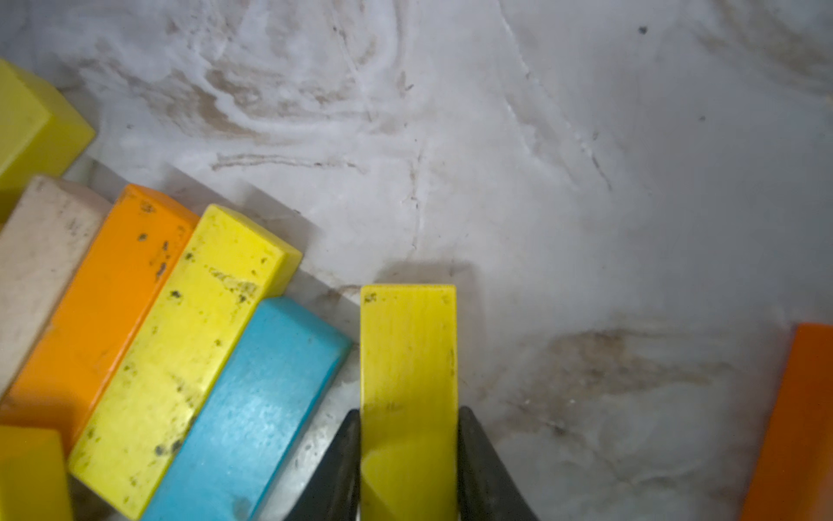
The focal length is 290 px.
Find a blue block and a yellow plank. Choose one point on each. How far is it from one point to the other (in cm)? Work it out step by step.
Blue block: pixel (287, 357), depth ≈ 8.7 cm
Yellow plank: pixel (409, 315), depth ≈ 8.5 cm
Difference across the image ≈ 3.8 cm
Depth difference = 8.7 - 8.5 = 0.2 cm
Distance = √(difference across the image² + depth difference²) = √(3.8² + 0.2²) = 3.8 cm
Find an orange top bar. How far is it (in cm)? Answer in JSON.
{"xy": [122, 265], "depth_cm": 9.3}
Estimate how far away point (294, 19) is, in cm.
10.9
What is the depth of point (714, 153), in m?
0.10
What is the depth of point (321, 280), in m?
0.10
